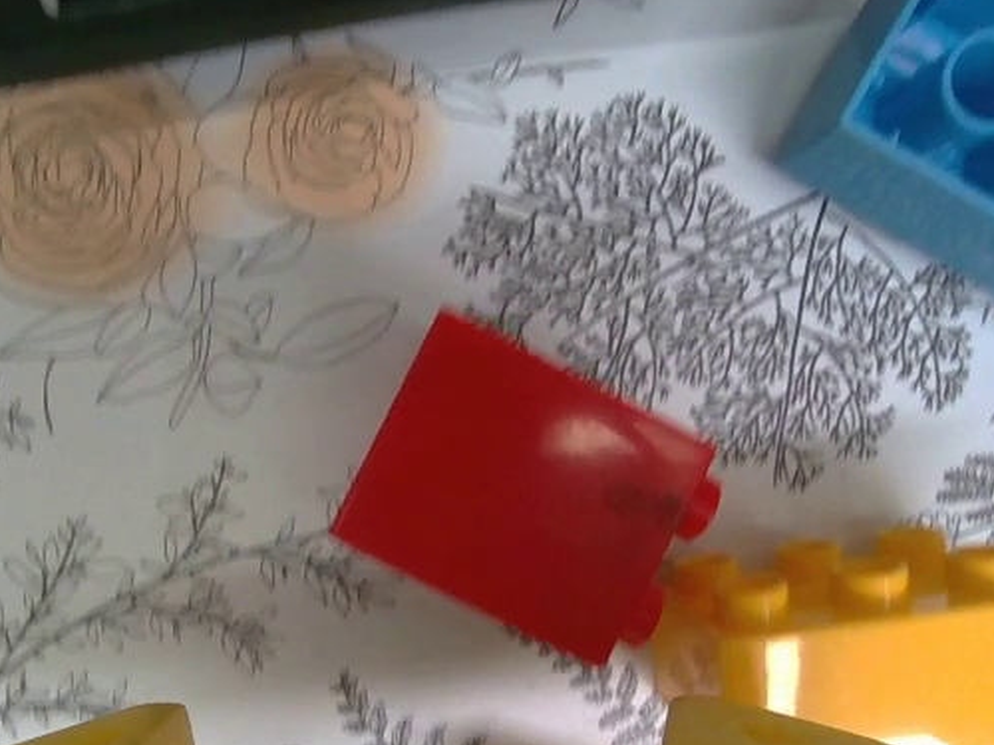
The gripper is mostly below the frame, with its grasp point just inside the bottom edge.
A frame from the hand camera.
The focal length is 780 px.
* **claw tip to the loose red brick at (527,481) distance:** 1.3 inches.
* **delta to the black bin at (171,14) (gripper frame):** 1.3 inches to the left / 3.1 inches up / 1.5 inches forward.
* **the blue brick at (945,112) L/R of the gripper:** Right.
* **axial distance tip to the blue brick at (945,112):** 1.6 inches.
